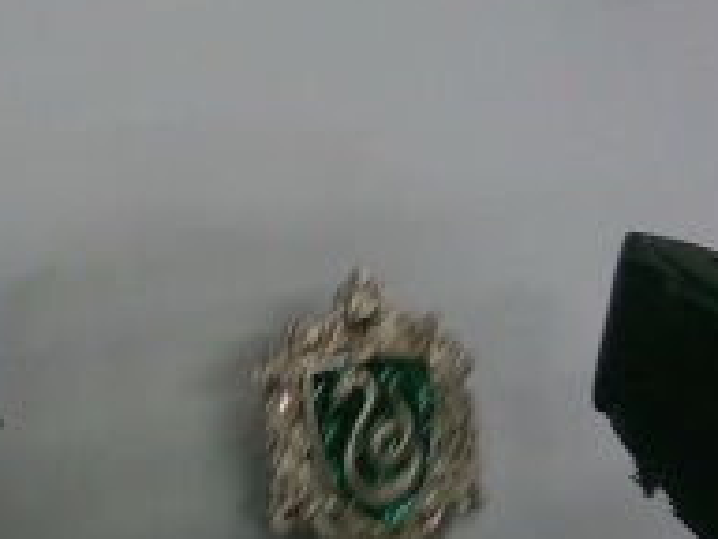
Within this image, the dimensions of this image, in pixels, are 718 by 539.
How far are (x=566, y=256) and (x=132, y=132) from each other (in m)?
0.08

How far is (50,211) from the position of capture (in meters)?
0.14

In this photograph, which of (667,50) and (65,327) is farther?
(667,50)

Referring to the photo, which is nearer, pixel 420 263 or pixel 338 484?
pixel 338 484

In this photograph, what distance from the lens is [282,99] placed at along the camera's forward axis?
0.521ft

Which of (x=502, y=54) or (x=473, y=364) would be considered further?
(x=502, y=54)

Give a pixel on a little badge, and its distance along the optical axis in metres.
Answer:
[372,432], 0.118 metres

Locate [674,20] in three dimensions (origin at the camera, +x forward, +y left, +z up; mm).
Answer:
(193, -69, 55)

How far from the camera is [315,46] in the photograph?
0.17m

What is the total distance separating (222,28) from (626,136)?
8.4cm

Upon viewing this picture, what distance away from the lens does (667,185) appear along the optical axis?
16.9cm

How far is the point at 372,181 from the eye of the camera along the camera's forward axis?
0.505 feet

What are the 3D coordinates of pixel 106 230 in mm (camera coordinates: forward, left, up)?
(137, 44, 7)

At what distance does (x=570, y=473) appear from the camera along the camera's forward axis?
5.34 inches

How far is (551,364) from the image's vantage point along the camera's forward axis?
0.473 ft

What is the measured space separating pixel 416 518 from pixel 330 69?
9.0 centimetres

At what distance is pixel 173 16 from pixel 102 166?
4.0 cm

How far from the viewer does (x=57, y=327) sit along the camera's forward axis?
0.13 meters
